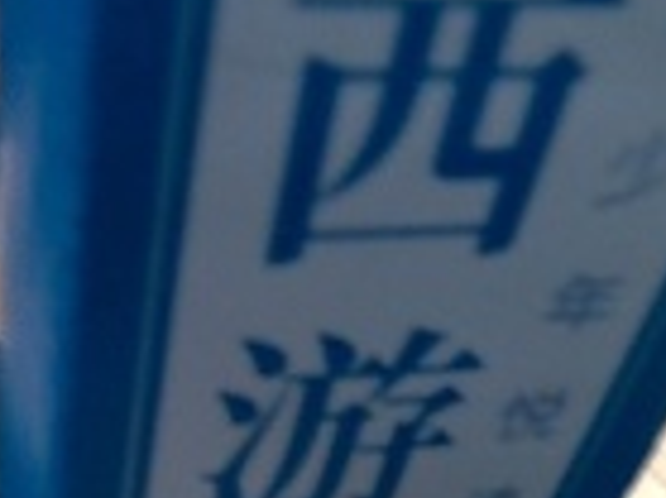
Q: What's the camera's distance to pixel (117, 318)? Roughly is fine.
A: about 5 centimeters
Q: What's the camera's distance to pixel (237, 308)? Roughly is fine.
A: about 5 centimeters
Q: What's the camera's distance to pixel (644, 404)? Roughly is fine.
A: about 6 centimeters
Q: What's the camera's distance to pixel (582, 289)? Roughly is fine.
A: about 5 centimeters
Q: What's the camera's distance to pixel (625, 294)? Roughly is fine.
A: about 5 centimeters
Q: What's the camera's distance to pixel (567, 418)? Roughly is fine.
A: about 6 centimeters
